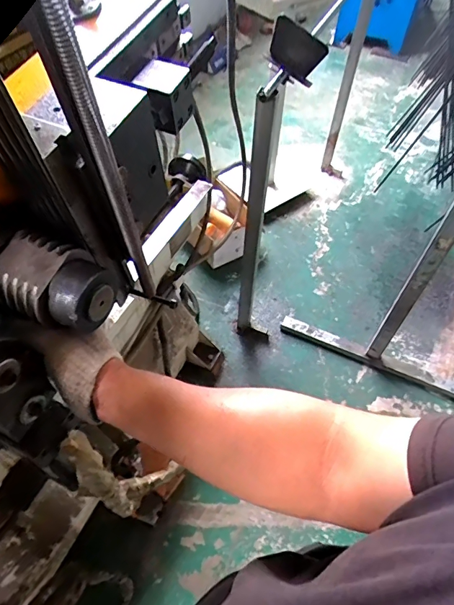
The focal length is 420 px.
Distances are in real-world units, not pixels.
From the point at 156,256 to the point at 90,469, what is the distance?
2.773 ft

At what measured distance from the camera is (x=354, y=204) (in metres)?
2.473

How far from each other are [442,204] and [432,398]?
1.040m

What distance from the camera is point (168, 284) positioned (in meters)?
1.398

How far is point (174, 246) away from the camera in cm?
139.2

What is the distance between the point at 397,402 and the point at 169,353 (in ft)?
2.980

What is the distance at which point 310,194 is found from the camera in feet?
8.141

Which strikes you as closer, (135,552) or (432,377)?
(135,552)

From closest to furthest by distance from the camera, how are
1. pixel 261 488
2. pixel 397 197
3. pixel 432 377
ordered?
pixel 261 488 < pixel 432 377 < pixel 397 197

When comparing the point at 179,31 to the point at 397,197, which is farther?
the point at 397,197

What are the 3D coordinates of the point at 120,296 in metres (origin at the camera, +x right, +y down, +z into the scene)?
(-0.136, -0.008, 0.542)

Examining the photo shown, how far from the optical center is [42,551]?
1119mm

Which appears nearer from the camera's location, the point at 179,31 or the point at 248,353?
the point at 179,31

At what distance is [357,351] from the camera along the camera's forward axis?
1.768 metres

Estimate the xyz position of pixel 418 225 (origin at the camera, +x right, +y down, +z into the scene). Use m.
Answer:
(1.021, -0.413, 2.254)

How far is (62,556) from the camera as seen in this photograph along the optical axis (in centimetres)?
120.8

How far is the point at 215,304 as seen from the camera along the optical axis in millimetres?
1958

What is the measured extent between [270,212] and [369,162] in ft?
2.899

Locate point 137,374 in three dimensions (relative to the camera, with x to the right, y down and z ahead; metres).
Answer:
(-0.093, 0.074, 0.437)

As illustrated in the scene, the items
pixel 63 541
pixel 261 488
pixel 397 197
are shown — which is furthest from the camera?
pixel 397 197

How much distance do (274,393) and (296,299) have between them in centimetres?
165.8

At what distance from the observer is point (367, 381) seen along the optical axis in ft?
5.587

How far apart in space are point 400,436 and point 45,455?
0.416 meters
